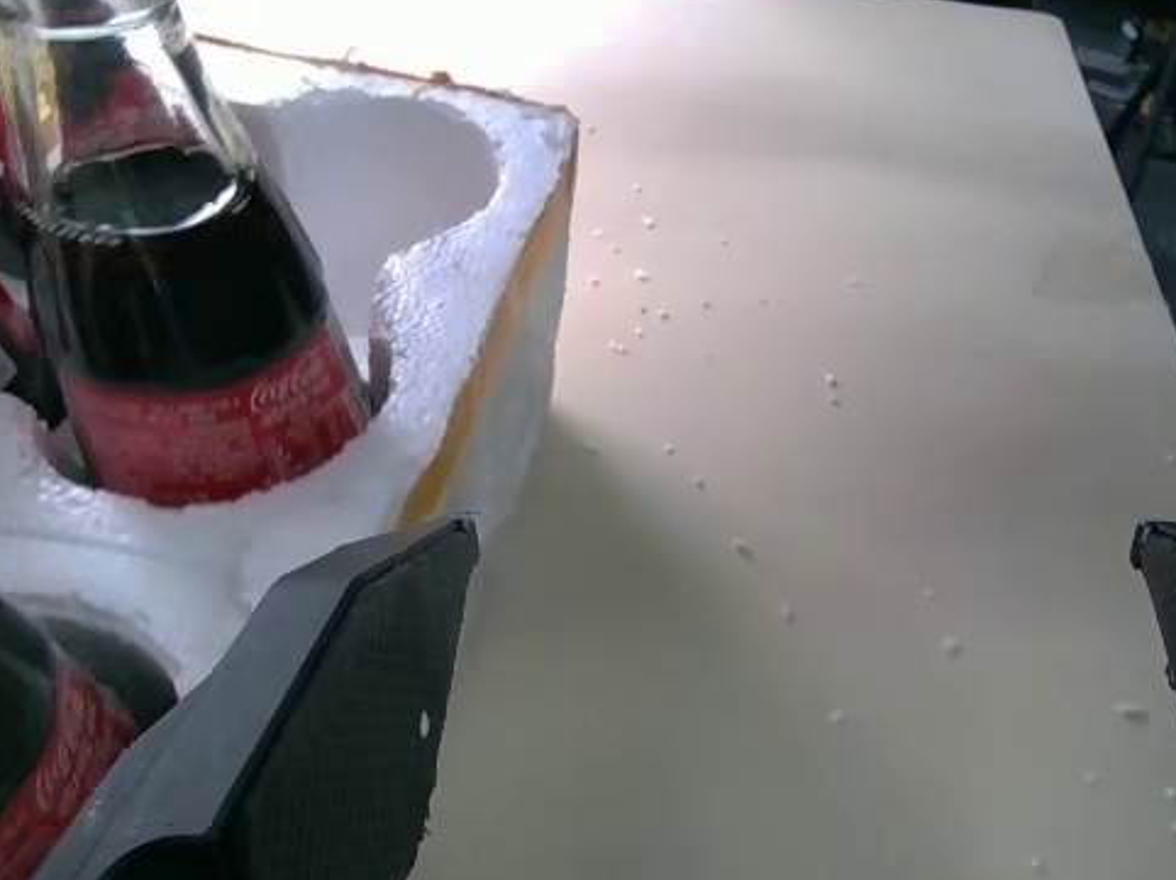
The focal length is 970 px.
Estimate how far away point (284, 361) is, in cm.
16.4
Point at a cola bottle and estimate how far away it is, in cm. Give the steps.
Pixel: (179, 303)
Edges: (27, 222), (247, 141)
Size in pixels = √((247 − 27)² + (222 − 141)²) = 234 px
Real size ≈ 3.4 cm
Distance = focal length × real size ÷ size in pixels = 970 × 3.4 ÷ 234 = 14.1 cm
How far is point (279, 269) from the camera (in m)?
0.159
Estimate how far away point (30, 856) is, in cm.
11.9
